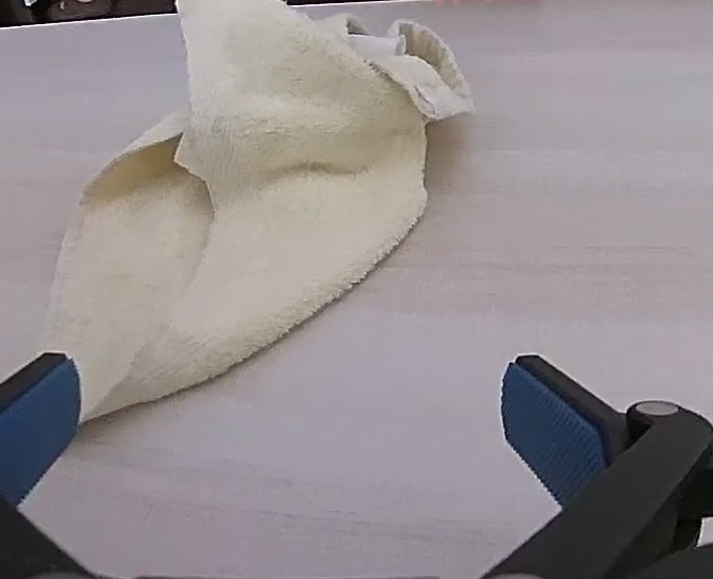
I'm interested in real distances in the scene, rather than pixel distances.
Operator: Measure the point at column 60, row 526 to the point at column 523, row 296, straight line. A rough figure will do. Tell me briefly.
Robot: About 17 centimeters apart.
Operator: The point at column 523, row 296 closer than 10 centimeters to the lens?
Robot: No.
Operator: Which has more distance from the camera: the point at column 516, row 349 or the point at column 213, row 136? Answer in a sentence.
Robot: The point at column 213, row 136 is the farther one.
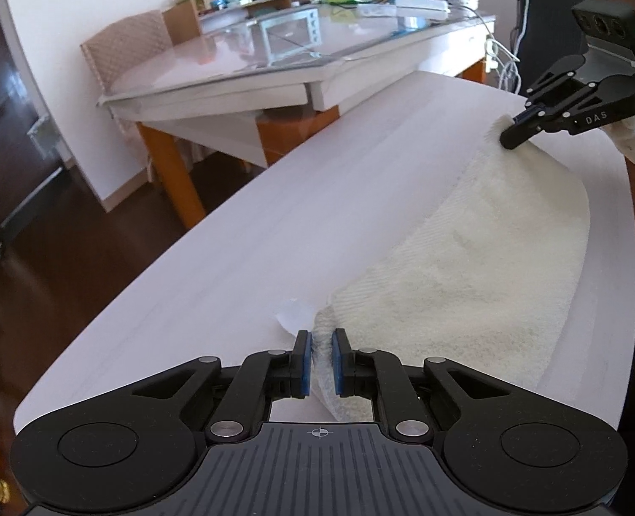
Operator: Measure the point at column 464, row 313 to the point at column 59, row 210, straight line. A rough figure will do. Tell me briefly.
Robot: About 250 centimeters apart.
Operator: The point at column 286, row 383 closer than 20 centimeters to the lens?
Robot: Yes.
Operator: Which has more distance from the camera: the point at column 370, row 370 or the point at column 584, row 311? Answer in a sentence.
Robot: The point at column 584, row 311 is the farther one.
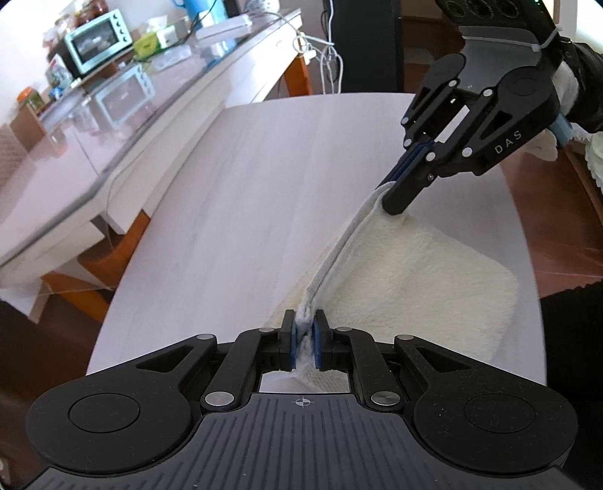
Operator: Measure the point at column 332, row 283 to the point at column 429, row 274, straight line. A rough figure will do. Tell me briefly.
Robot: About 7 centimeters apart.
Operator: The point at column 429, row 274 closer than 10 centimeters to the lens?
Robot: No.
Operator: Which has more distance from the camera: the point at column 332, row 283 or the point at column 138, row 321? Answer in a sentence.
Robot: The point at column 138, row 321 is the farther one.
